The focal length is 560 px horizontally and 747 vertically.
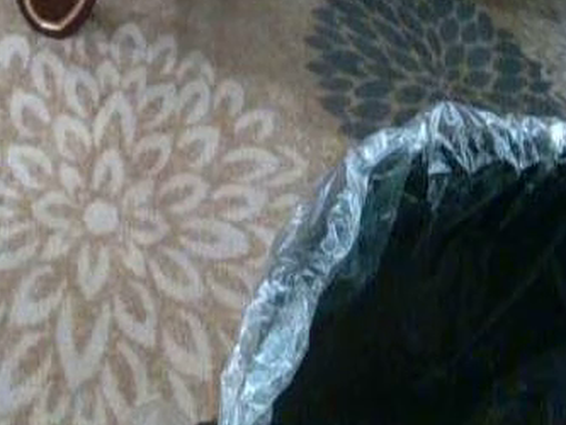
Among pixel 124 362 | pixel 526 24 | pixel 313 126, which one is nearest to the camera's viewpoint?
pixel 124 362

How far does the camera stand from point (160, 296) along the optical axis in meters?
0.469

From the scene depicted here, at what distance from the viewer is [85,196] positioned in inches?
19.49

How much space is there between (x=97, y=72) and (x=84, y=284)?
206mm

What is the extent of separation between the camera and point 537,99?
0.787m

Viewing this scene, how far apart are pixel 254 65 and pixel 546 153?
0.469m

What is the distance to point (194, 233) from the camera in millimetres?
512

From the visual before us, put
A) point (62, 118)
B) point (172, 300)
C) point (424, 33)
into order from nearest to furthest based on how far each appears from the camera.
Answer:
point (172, 300)
point (62, 118)
point (424, 33)

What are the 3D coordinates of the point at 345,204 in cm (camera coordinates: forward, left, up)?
(18.2, -2.0, 0.2)

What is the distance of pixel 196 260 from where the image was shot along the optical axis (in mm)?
497

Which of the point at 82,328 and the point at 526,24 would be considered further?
the point at 526,24

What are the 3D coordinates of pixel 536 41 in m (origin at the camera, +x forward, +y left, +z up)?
(0.861, -0.362, 0.185)

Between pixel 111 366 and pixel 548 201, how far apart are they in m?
0.324

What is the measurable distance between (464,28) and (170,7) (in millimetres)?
422

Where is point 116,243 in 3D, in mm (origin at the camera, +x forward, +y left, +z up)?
(481, 151, -20)

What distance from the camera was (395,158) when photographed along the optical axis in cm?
19.9

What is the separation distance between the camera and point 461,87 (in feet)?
2.473

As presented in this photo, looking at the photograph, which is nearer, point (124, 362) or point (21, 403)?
point (21, 403)

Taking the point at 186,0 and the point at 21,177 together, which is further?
the point at 186,0

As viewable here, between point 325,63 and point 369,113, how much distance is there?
0.241ft

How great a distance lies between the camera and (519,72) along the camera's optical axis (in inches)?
31.76

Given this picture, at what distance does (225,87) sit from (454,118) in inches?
17.15

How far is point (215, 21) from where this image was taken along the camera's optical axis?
674 mm
